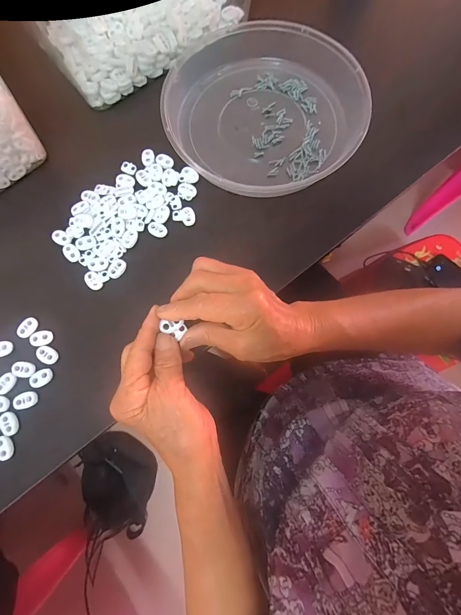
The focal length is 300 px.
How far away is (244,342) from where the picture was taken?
237 mm

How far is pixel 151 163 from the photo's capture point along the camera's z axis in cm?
36.0

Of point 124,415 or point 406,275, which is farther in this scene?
point 406,275

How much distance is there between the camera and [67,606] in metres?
0.724

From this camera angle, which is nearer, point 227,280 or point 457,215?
point 227,280

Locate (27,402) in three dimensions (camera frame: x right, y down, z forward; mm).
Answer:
(-200, 94, 295)

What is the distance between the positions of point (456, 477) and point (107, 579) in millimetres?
1089

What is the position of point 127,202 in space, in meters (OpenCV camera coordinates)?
(-0.120, -0.121, 0.346)

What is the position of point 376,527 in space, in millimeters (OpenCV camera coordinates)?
(101, 151, 205)

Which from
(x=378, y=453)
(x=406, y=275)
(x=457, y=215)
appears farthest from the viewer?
(x=457, y=215)

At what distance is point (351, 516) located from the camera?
0.734 feet

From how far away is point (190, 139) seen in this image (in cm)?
37.3

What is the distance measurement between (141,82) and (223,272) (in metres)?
0.311

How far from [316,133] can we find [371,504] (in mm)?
392

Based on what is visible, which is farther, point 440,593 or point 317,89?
point 317,89

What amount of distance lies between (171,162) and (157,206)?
0.062 meters

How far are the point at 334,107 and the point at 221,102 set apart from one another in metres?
0.144

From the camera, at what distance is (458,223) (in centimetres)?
126.4

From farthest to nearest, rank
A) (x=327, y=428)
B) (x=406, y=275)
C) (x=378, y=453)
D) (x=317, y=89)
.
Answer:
(x=406, y=275) > (x=317, y=89) > (x=327, y=428) > (x=378, y=453)

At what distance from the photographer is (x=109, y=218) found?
0.340 meters

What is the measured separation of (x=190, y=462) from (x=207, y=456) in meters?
0.015

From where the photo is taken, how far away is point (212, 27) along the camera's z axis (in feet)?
1.287

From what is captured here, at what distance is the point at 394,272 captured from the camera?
618 millimetres
